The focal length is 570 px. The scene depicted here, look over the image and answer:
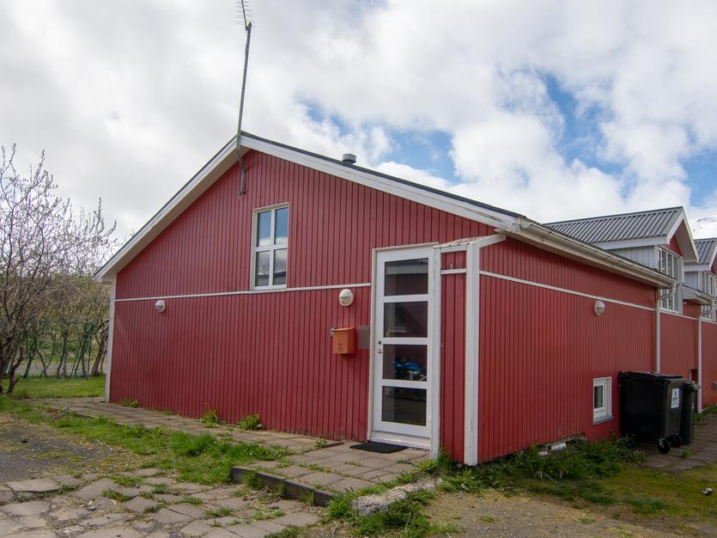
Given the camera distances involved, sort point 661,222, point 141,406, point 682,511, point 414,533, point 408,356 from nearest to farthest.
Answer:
point 414,533, point 682,511, point 408,356, point 141,406, point 661,222

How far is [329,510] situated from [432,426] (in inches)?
72.9

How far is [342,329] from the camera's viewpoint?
23.8 feet

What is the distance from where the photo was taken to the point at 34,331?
13.5 metres

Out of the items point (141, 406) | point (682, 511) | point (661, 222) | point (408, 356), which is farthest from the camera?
point (661, 222)

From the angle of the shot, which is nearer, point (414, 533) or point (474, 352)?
point (414, 533)

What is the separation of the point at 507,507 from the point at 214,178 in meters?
7.26

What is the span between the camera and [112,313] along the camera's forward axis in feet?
38.3

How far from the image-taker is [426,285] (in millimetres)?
6690

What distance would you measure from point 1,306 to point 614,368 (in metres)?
11.3

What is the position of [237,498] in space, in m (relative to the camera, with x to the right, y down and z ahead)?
(-1.06, 2.02, 4.98)

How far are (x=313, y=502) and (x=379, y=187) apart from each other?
3964mm

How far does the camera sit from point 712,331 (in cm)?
1524

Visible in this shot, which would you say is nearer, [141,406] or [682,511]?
[682,511]

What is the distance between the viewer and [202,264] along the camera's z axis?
9.88 meters

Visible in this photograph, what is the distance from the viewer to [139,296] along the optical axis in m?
11.1

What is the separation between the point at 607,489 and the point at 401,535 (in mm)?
2920

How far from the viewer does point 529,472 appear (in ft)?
19.9

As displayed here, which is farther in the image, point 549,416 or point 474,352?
point 549,416

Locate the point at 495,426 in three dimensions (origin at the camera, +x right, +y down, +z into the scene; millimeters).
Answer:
(1485, 1714, 6110)

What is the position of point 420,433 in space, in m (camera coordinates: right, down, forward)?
(0.71, 1.89, 6.47)

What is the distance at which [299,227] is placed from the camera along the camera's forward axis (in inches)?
329

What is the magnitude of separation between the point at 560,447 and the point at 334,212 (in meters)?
4.32
